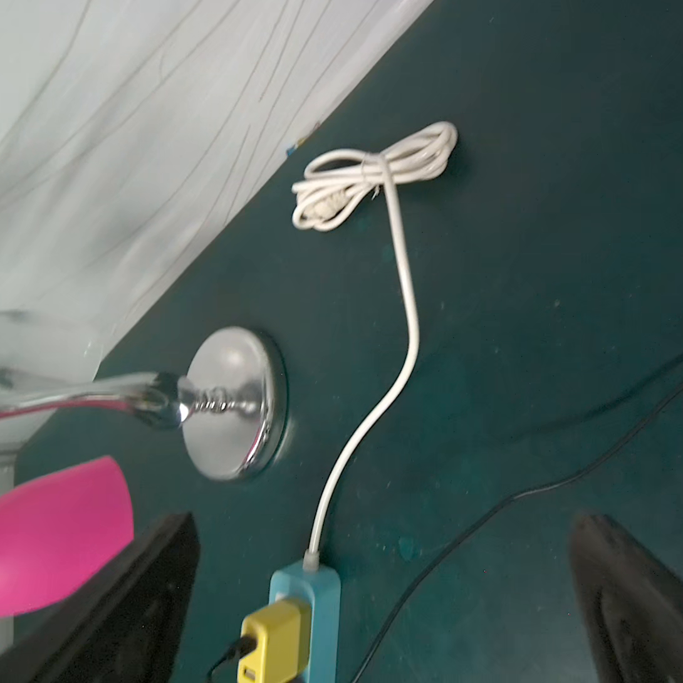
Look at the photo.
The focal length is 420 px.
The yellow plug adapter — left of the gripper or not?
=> Yes
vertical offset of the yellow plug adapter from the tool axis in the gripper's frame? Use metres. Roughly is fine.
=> Down by 0.24 m
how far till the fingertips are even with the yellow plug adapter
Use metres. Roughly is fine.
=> 0.11 m
